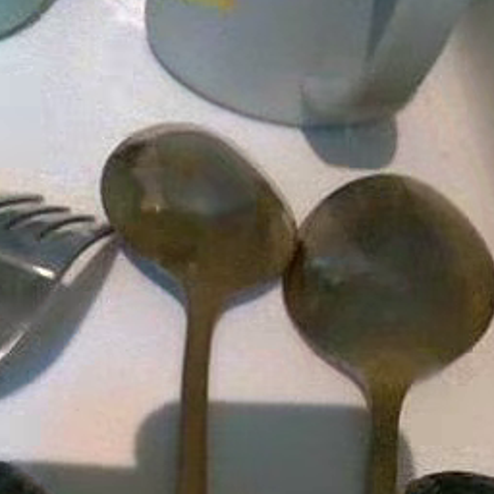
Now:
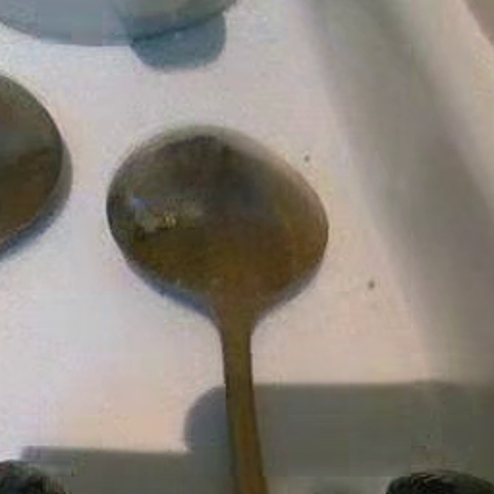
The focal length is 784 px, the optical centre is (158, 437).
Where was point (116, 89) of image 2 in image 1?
[288, 174]
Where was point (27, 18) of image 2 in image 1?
[210, 85]
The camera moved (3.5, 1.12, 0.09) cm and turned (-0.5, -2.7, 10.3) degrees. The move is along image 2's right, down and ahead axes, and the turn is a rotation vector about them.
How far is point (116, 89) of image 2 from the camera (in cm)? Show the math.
Match in image 1: (288, 174)
Lens distortion: small
Without the rotation = (288, 174) rotated by (0.5, 2.7, -10.3) degrees = (276, 142)
Parallax in x = 276 - 116 = 160 px
Pixels from centre = 276 - 158 = 118 px
Depth = (focal length * move right - pixels from centre * move ahead) / parallax = (784 * 3.5 - 118 * 0.09) / 160 = (2744 - 10.62) / 160 = 2733.38 / 160 = 17.1 cm
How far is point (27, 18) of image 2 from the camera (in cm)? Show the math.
Match in image 1: (210, 85)
Lens distortion: small
Without the rotation = (210, 85) rotated by (0.5, 2.7, -10.3) degrees = (182, 69)
Parallax in x = 182 - 27 = 155 px
Pixels from centre = 182 - 158 = 24 px
Depth = (focal length * move right - pixels from centre * move ahead) / parallax = (784 * 3.5 - 24 * 0.09) / 155 = (2744 - 2.16) / 155 = 2741.84 / 155 = 17.7 cm
